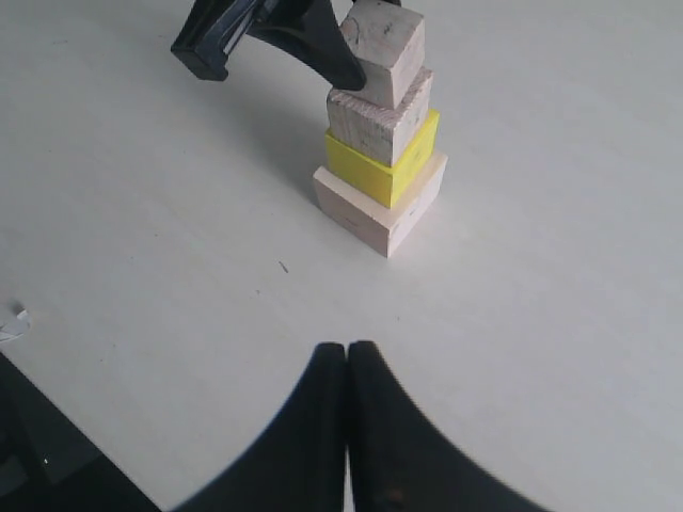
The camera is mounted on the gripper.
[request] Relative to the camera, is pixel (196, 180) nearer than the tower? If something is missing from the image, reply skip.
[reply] nope
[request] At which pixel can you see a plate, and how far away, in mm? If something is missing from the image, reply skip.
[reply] skip
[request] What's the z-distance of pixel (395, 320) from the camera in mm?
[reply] 468
